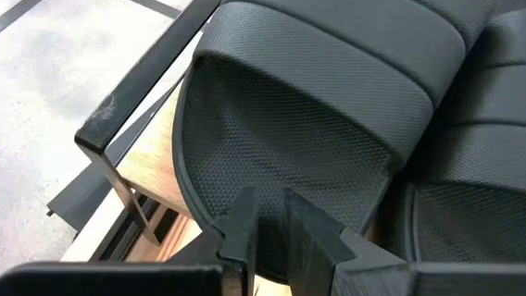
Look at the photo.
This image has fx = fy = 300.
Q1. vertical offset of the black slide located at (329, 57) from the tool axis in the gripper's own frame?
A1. 5.0 centimetres up

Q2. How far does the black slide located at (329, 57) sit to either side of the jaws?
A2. 1.9 centimetres right

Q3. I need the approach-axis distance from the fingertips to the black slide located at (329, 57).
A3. ~1.4 centimetres

